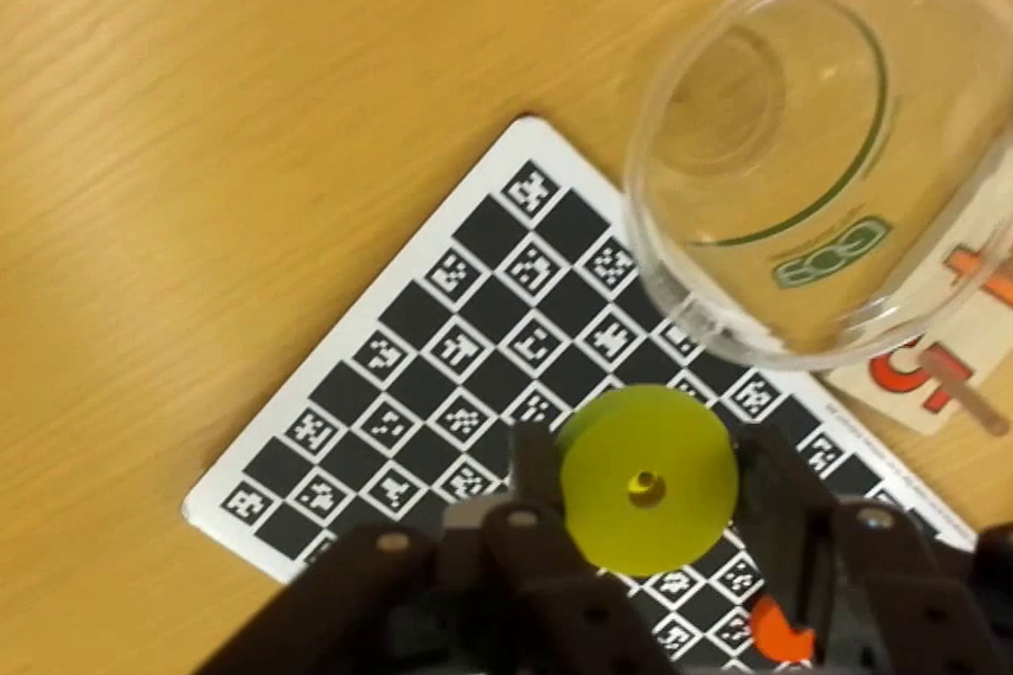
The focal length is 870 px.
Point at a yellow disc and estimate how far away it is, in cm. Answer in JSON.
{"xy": [647, 456], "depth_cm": 16.3}
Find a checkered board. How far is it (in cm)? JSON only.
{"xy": [505, 322], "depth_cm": 31.5}
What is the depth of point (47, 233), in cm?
30.6
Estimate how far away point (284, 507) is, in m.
0.336
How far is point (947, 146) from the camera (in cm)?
30.2
